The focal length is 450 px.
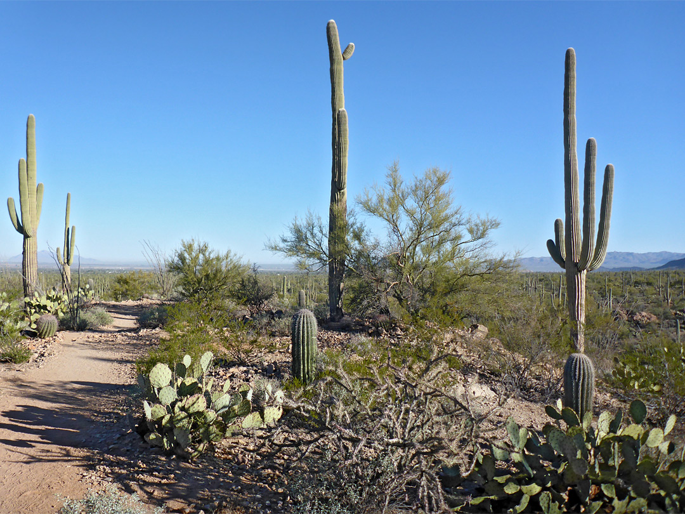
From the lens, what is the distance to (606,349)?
9.07m

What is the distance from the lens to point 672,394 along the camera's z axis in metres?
6.19

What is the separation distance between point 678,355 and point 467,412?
15.9ft

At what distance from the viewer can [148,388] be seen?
208 inches

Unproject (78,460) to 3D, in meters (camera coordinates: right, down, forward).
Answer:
(-2.69, 2.07, 4.56)

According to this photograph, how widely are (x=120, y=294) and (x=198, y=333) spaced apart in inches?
757

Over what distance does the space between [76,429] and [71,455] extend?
88 centimetres

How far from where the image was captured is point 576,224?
11.0 metres

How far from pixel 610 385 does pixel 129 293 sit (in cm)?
2336

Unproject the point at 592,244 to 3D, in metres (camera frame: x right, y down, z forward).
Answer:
(5.99, -0.30, 10.70)

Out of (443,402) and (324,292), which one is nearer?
(443,402)

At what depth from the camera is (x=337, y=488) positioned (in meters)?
3.79

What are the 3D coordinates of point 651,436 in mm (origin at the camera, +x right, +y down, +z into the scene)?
(2332, 1354, 3381)

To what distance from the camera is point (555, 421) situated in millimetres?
6062

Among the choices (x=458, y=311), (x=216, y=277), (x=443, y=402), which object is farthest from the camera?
(x=216, y=277)

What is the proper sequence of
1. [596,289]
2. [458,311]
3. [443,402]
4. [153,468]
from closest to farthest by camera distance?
[153,468] → [443,402] → [458,311] → [596,289]

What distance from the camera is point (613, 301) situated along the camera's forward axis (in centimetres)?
2572

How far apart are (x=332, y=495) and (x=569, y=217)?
981 cm

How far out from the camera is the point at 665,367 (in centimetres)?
649

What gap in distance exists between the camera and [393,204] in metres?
12.9

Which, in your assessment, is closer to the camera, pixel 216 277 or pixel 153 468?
pixel 153 468

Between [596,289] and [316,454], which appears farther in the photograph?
[596,289]

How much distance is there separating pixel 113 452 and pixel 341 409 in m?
2.62
